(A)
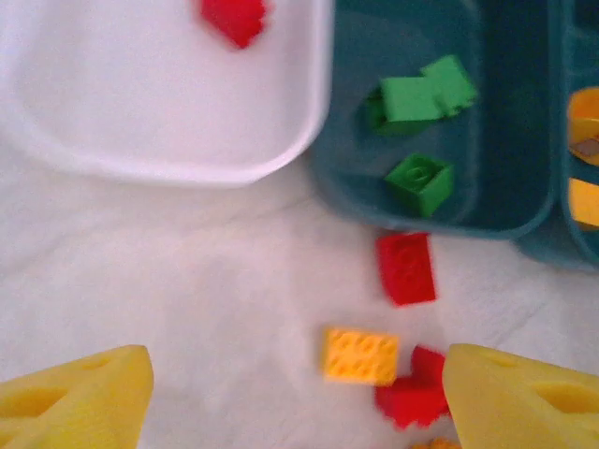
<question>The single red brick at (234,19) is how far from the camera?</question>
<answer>9.5 inches</answer>
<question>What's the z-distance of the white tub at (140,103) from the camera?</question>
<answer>9.7 inches</answer>
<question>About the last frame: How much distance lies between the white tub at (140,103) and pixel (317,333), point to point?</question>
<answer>7.8 inches</answer>
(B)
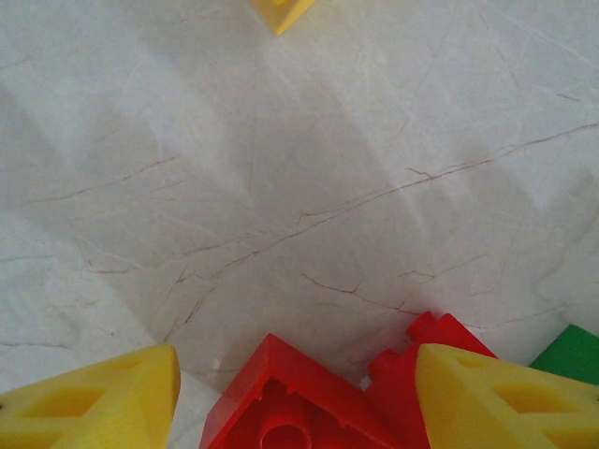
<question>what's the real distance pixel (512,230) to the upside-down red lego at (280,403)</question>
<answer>3.2 inches</answer>
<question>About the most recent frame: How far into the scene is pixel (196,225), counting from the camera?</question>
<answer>4.0 inches</answer>
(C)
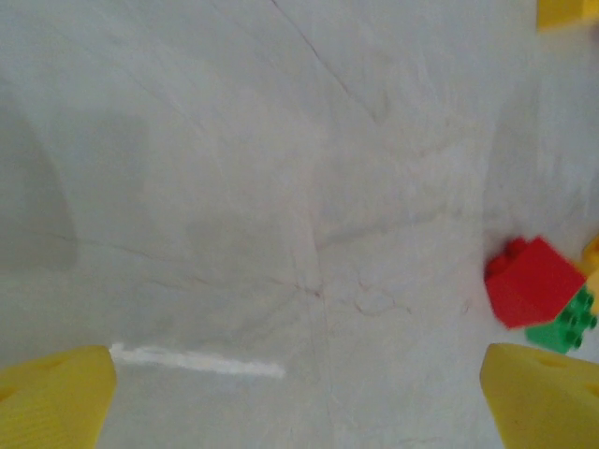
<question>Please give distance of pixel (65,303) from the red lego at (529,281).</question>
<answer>7.2 inches</answer>
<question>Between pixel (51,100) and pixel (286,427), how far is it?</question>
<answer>5.1 inches</answer>
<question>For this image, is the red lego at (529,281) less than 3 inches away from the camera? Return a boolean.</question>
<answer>false</answer>
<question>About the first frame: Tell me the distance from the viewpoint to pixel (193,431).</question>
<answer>9.0 inches</answer>
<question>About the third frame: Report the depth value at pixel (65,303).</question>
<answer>3.8 inches</answer>
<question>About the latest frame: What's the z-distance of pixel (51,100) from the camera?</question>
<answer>3.4 inches</answer>
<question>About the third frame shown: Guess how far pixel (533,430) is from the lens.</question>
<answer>3.0 inches</answer>
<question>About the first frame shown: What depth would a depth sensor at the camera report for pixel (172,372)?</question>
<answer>9.1 inches</answer>
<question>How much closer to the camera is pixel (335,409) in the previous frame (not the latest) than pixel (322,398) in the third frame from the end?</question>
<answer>6.3 inches</answer>
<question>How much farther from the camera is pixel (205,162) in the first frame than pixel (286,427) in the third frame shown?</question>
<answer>4.5 inches</answer>
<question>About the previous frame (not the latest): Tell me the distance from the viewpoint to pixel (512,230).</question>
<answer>4.2 inches</answer>
